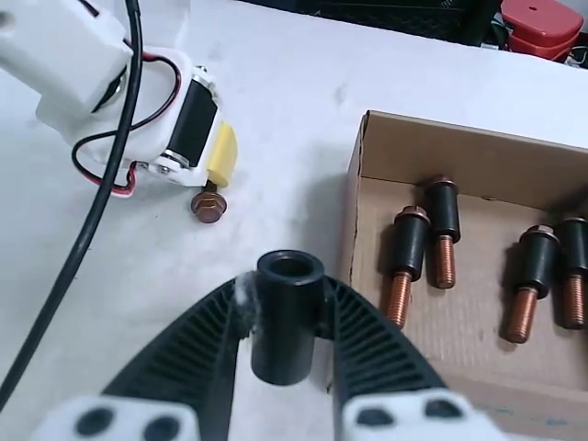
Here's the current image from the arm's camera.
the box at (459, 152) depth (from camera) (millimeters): 245
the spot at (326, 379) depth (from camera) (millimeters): 200
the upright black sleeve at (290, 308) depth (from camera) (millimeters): 115
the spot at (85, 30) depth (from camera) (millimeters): 145
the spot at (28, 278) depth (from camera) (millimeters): 218
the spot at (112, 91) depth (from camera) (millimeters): 165
